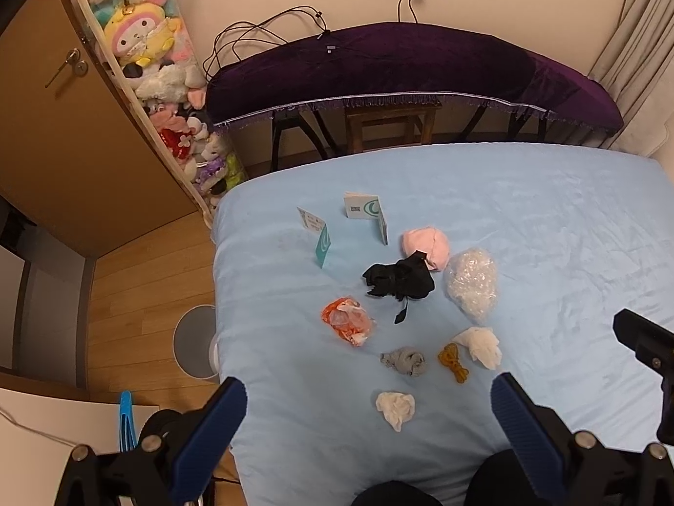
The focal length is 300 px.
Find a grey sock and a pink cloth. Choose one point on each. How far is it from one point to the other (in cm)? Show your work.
Grey sock: pixel (404, 362), depth ≈ 50.4 cm
Pink cloth: pixel (425, 248), depth ≈ 53.4 cm
Difference in the image plane ≈ 20.4 cm
Depth difference = 53.4 − 50.4 = 3.0 cm
Distance = √(difference in the image plane² + depth difference²) = √(20.4² + 3.0²) = 20.6 cm
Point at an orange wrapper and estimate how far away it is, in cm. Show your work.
Location: (347, 321)
Edges: (331, 302), (367, 338)
Apparent size = √((367 − 331)² + (338 − 302)²) = 51 px
Actual size ≈ 8.8 cm
Depth = focal length × actual size ÷ apparent size = 300 × 8.8 ÷ 51 = 51.8 cm
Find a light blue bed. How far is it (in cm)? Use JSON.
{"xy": [563, 232], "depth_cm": 61.2}
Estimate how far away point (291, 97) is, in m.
0.671
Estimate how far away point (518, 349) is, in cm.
53.5
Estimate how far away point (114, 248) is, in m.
1.194
